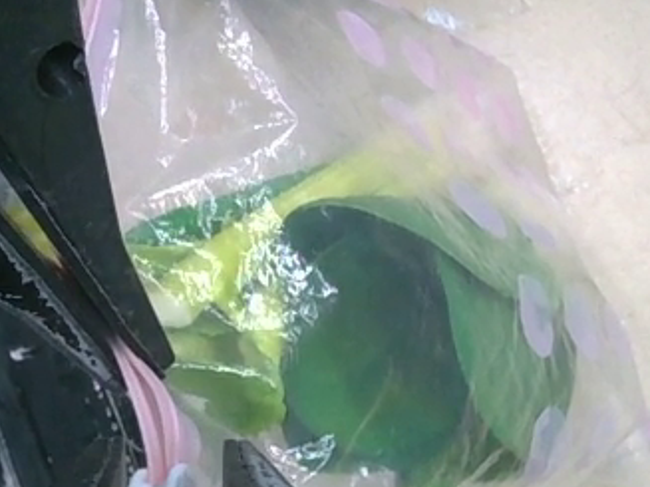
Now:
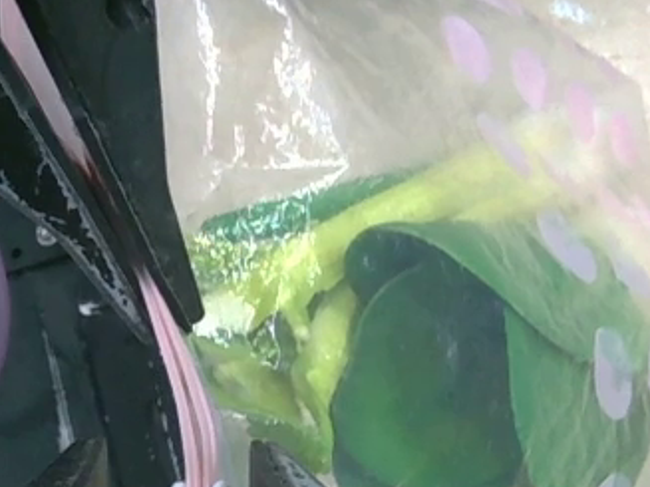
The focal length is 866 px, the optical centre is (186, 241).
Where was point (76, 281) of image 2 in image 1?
[3, 327]
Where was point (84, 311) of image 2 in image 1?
[15, 356]
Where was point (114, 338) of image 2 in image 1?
[48, 380]
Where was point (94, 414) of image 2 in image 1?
[36, 457]
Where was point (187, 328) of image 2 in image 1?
moved
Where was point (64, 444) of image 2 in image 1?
out of view
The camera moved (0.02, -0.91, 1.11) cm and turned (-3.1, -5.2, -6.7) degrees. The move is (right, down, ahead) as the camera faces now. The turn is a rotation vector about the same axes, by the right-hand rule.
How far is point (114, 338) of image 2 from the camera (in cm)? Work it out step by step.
Same point in image 1: (48, 380)
Lens distortion: small
Corrected for the turn = (48, 380) rotated by (3.1, 5.2, 6.7) degrees = (116, 319)
Parallax in y = 319 - 338 = -19 px
Pixels from centre = 319 - 241 = 78 px
Depth = (focal length * move down - pixels from centre * move ahead) / parallax = (866 * (-0.91) - 78 * 1.11) / (-19) = (-788.06 - 86.58) / (-19) = -874.64 / (-19) = 46.0 cm
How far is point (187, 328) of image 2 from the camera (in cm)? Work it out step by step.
Same point in image 1: it moved, so can't triangulate
Estimated depth ~ 17.9 cm
